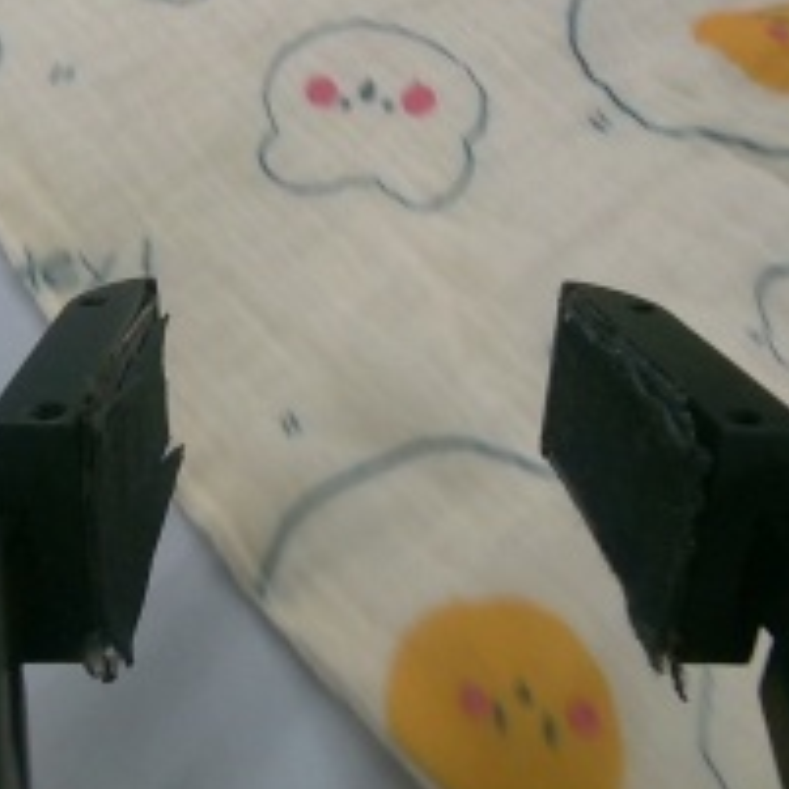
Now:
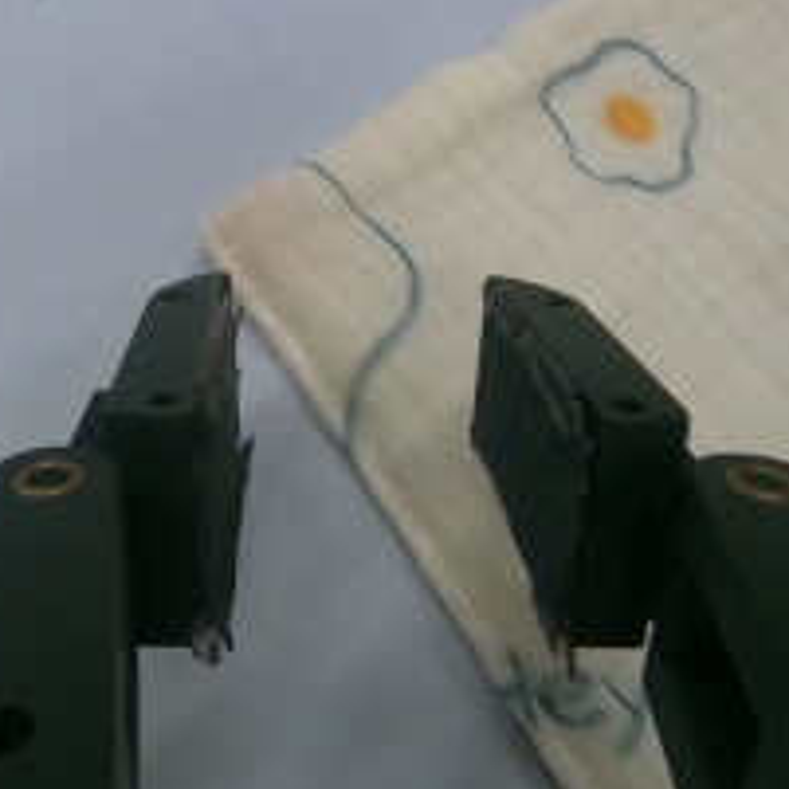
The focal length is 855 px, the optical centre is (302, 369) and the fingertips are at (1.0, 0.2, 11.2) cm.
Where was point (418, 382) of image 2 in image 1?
out of view
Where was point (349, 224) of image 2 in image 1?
out of view
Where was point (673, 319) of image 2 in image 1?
[171, 72]
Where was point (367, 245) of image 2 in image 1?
out of view
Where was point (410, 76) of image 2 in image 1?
out of view
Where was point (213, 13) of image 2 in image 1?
out of view
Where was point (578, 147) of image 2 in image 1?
out of view
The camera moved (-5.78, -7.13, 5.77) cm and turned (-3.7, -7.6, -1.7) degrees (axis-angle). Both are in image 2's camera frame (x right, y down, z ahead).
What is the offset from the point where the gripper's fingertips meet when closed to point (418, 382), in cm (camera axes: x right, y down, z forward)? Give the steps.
Same point in image 1: out of view, so can't triangulate
Depth by eye ≈ 12.8 cm
Right of the camera = (x - centre x) * depth / focal length = (418 - 302) * 12.8 / 855 = 1.7 cm
Down from the camera = (y - centre y) * depth / focal length = (382 - 369) * 12.8 / 855 = 0.2 cm
Offset = (right, down, depth) - fingertips = (1.7, 0.2, 12.8) - (1.0, 0.2, 11.2) = (0.7, 0.0, 1.6) cm
Between the fingers? no
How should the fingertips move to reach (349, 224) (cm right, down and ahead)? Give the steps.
Same point in image 1: out of view, so can't triangulate
Depth by eye ≈ 13.9 cm
Right of the camera = (x - centre x) * depth / focal length = (349 - 302) * 13.9 / 855 = 0.8 cm
Down from the camera = (y - centre y) * depth / focal length = (224 - 369) * 13.9 / 855 = -2.4 cm
Offset = (right, down, depth) - fingertips = (0.8, -2.4, 13.9) - (1.0, 0.2, 11.2) = (-0.2, -2.6, 2.7) cm
Between the fingers? no
